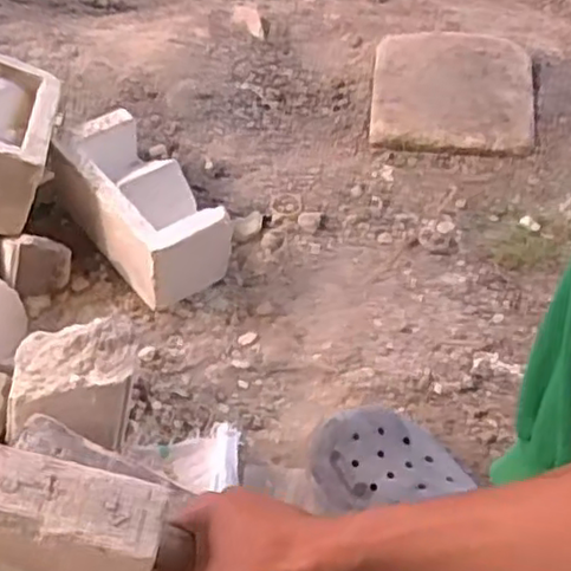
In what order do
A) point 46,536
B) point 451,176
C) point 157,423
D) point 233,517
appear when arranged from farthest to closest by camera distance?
1. point 451,176
2. point 157,423
3. point 233,517
4. point 46,536

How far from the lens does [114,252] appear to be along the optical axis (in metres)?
0.846

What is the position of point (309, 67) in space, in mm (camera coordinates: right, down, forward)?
(33, -303, 1108)

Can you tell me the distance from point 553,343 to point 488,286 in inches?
15.06

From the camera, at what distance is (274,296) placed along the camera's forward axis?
0.853m

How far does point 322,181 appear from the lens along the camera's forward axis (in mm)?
944

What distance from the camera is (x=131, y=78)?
1022 mm

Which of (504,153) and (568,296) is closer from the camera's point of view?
(568,296)

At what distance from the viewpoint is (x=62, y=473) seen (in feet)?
1.464

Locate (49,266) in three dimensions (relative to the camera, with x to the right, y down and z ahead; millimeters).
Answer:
(-244, -19, 805)

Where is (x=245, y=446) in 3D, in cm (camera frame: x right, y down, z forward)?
(-3.9, 15.4, 74.0)

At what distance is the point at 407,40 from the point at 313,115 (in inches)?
6.04

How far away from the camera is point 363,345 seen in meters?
0.817

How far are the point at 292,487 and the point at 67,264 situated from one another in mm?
331

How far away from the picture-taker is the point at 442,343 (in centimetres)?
81.6

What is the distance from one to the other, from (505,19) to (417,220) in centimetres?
46.0

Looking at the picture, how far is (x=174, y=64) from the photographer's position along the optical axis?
3.469 feet

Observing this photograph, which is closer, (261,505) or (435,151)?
(261,505)

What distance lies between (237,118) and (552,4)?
574 mm

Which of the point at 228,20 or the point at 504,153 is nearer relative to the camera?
the point at 504,153

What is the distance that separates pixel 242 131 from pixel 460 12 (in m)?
0.419

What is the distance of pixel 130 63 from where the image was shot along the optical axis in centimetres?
104.4

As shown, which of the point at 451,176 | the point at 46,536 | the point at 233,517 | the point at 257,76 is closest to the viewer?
the point at 46,536
